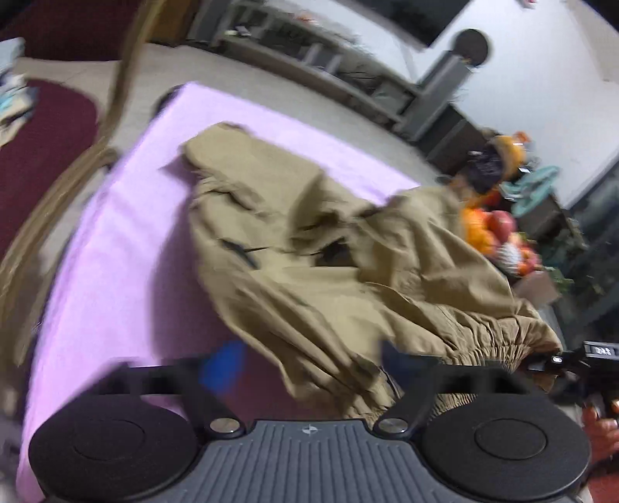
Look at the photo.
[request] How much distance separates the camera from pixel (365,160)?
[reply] Somewhere near 58.3cm.
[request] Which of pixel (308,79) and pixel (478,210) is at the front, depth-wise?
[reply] Pixel (478,210) is in front.
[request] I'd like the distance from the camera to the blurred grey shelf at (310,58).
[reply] It's roughly 169.4cm from the lens.
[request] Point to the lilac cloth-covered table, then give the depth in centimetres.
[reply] (116,248), 21.7cm
